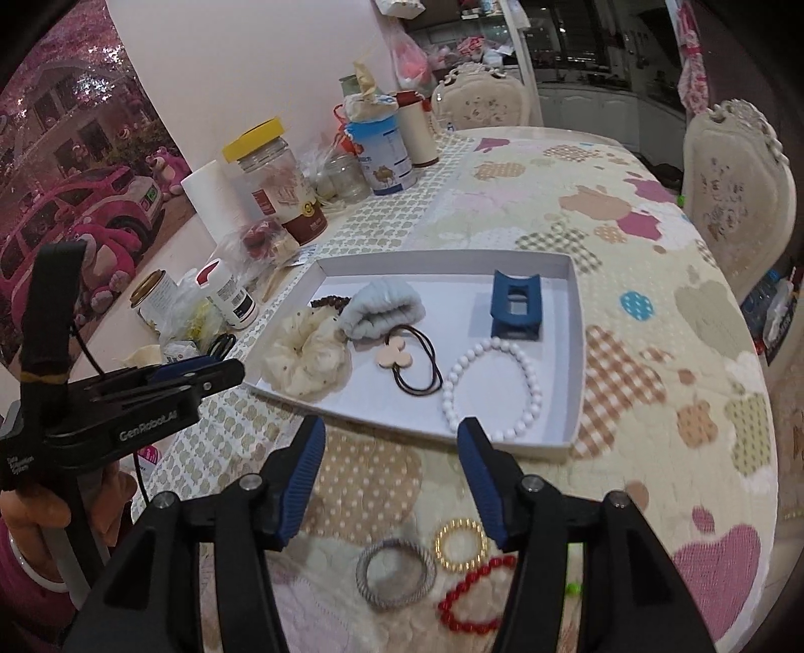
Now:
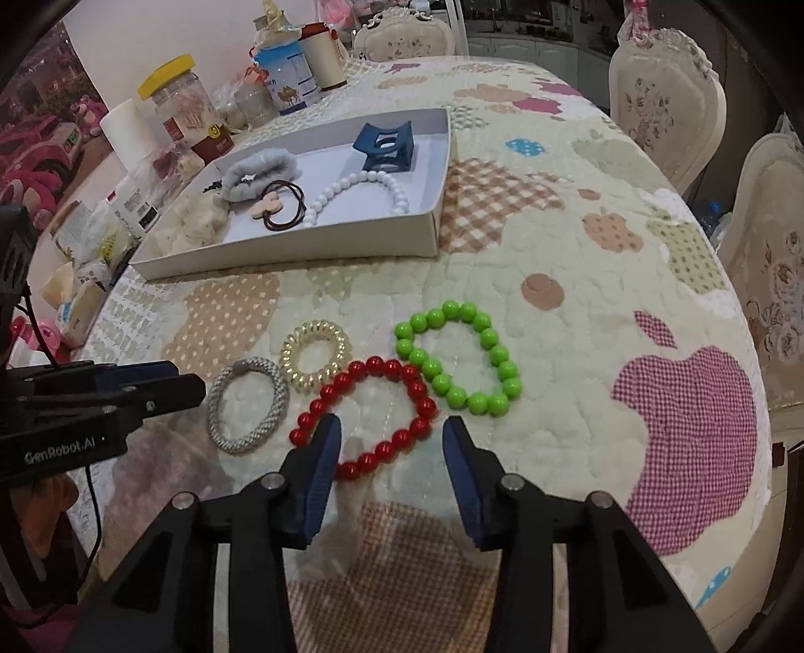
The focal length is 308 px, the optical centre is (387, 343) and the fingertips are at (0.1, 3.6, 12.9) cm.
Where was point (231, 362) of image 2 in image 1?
[379, 535]
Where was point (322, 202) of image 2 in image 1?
[458, 373]
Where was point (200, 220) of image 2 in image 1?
[321, 359]
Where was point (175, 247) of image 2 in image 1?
[294, 382]
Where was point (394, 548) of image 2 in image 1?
out of view
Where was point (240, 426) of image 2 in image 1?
[388, 589]
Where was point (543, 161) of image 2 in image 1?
[653, 329]
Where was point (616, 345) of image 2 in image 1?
[672, 539]
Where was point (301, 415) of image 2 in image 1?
[448, 591]
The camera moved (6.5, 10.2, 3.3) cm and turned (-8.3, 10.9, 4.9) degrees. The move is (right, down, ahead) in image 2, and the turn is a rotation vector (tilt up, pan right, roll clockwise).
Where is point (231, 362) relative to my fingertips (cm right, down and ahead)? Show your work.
Same point in image 1: (379, 535)
Lens distortion: too large to triangulate
Estimated depth ≈ 18.1 cm
Right of the camera ≈ -10.1 cm
Down from the camera ≈ 1.2 cm
Offset = (right, down, depth) - fingertips = (-10.1, 1.2, 18.1) - (0.1, 3.6, 12.9) = (-10.2, -2.4, 5.2) cm
Between the fingers? no
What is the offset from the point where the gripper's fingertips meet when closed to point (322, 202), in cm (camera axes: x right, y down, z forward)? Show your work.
Same point in image 1: (458, 373)
Lens distortion: too large to triangulate
Estimated depth ≈ 23.4 cm
Right of the camera ≈ -5.5 cm
Down from the camera ≈ -11.8 cm
Offset = (right, down, depth) - fingertips = (-5.5, -11.8, 23.4) - (0.1, 3.6, 12.9) = (-5.6, -15.4, 10.5) cm
Between the fingers? no
